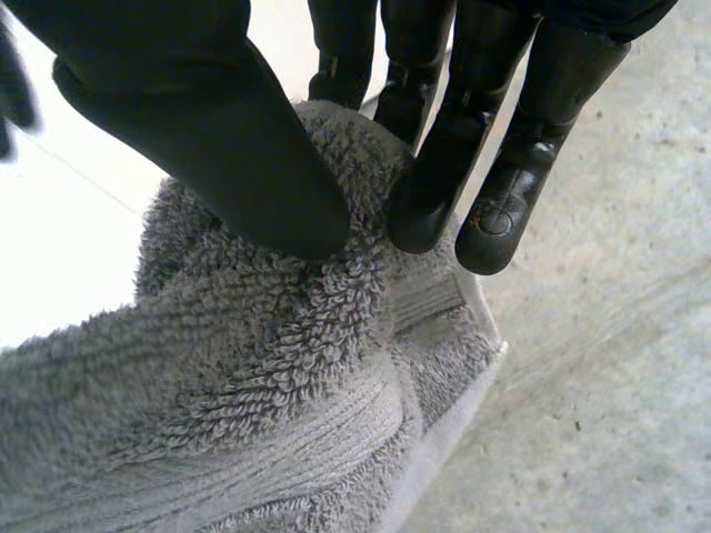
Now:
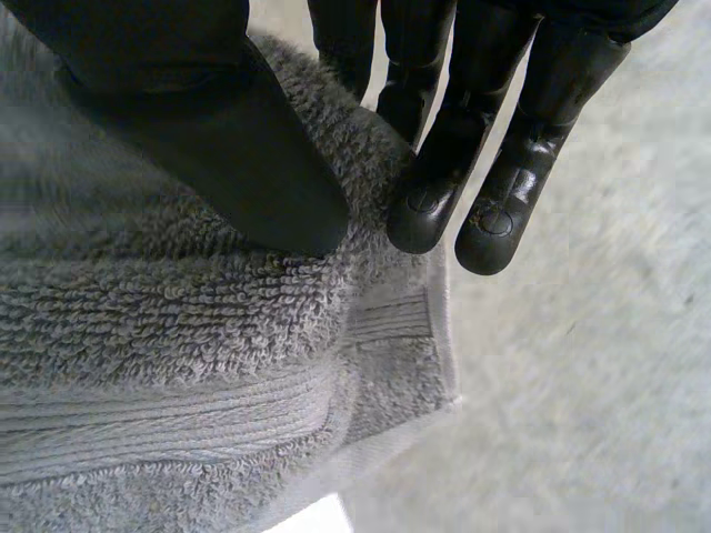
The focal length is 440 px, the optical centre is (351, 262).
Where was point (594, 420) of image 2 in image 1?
out of view
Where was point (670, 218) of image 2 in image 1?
out of view
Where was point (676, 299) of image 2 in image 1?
out of view
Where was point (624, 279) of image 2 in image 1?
out of view
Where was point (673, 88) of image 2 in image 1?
out of view
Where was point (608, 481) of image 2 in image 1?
out of view
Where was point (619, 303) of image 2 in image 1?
out of view
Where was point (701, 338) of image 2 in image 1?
out of view
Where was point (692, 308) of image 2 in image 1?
out of view
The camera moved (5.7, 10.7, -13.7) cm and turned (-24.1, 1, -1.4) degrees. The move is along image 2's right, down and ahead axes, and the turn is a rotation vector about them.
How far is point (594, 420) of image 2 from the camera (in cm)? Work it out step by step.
In image 1: out of view, so can't triangulate
Depth ≈ 61.0 cm
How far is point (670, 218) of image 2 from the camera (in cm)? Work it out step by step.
In image 1: out of view, so can't triangulate
Depth ≈ 59.3 cm
